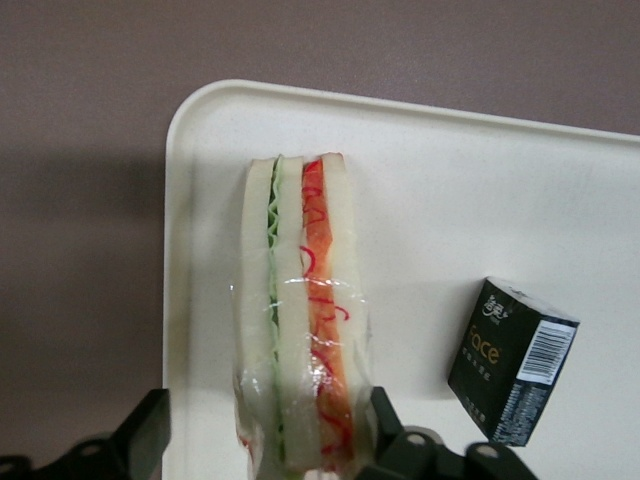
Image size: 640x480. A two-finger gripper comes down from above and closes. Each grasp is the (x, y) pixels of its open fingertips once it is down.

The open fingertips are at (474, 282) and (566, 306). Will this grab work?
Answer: Yes

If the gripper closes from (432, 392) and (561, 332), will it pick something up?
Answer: Yes

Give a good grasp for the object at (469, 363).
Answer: [[468, 423], [541, 284]]

